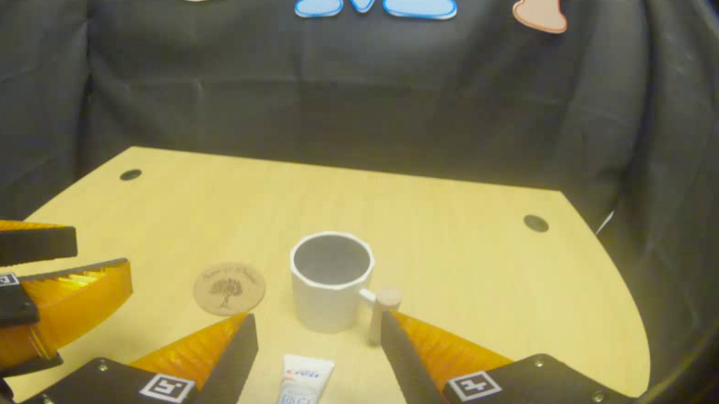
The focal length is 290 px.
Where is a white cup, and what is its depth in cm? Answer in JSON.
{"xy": [333, 260], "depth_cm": 29.0}
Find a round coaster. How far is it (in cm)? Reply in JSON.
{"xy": [230, 285], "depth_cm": 31.4}
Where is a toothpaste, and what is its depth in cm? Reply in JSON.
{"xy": [308, 371], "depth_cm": 21.8}
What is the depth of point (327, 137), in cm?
66.8
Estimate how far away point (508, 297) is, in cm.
29.3
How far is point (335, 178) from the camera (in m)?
0.570
